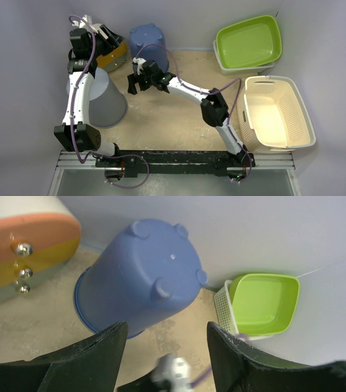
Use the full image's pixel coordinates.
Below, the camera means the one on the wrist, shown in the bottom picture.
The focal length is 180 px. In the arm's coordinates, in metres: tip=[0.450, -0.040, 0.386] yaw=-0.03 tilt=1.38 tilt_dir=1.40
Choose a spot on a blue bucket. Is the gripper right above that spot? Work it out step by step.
Blue bucket: at (139, 274)
Where the gripper would land: (73, 364)
Error right in the image ≈ 0.017 m
Error up in the image ≈ 0.118 m
Image right, in the arm's axes = (cos(yaw), sin(yaw)) = (cos(-0.03), sin(-0.03)) = (1.000, -0.030)
Image up, in the arm's axes = (-sin(yaw), cos(yaw)) = (0.030, 1.000)
Move = error right · image right + error up · image up = 0.017 · (1.000, -0.030) + 0.118 · (0.030, 1.000) = (0.021, 0.117) m
Target = tip + move = (0.450, -0.040) + (0.021, 0.117) = (0.471, 0.077) m
Length of the move = √(0.021² + 0.117²) = 0.119 m
Lined up (within 0.02 m)? 0.119 ≥ 0.02, so no
